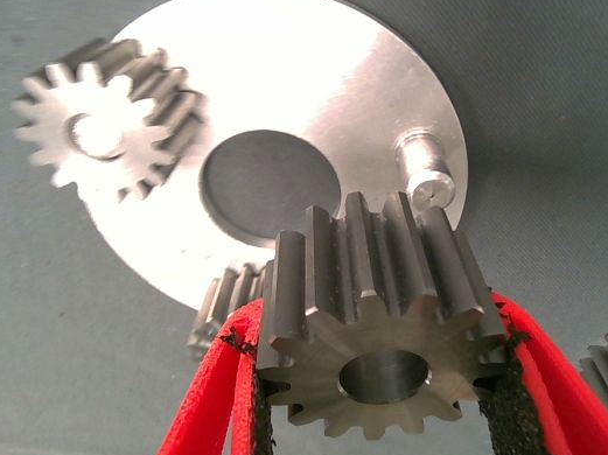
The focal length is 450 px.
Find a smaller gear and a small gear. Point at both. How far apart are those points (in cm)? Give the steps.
Smaller gear: pixel (112, 117), depth ≈ 11.2 cm
Small gear: pixel (382, 326), depth ≈ 6.9 cm
Offset across the image ≈ 7.4 cm
Depth offset = 11.2 - 6.9 = 4.3 cm
Total distance = √(offset across the image² + depth offset²) = √(7.4² + 4.3²) = 8.6 cm
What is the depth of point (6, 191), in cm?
16.5
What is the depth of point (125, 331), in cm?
20.7
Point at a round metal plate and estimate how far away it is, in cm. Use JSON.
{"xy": [284, 58], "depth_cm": 13.0}
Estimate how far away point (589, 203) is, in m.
0.17
